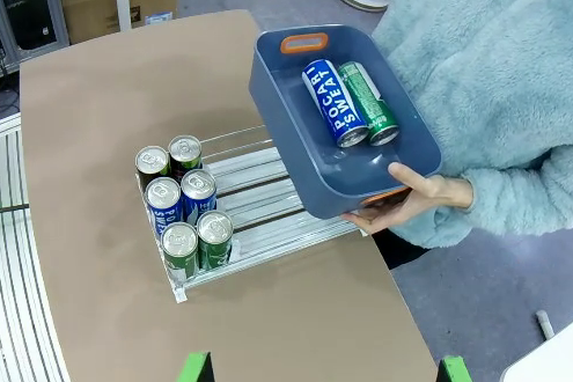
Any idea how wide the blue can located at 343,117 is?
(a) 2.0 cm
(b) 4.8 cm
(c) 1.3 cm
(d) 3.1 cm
(b) 4.8 cm
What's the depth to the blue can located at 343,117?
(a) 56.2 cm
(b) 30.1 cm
(a) 56.2 cm
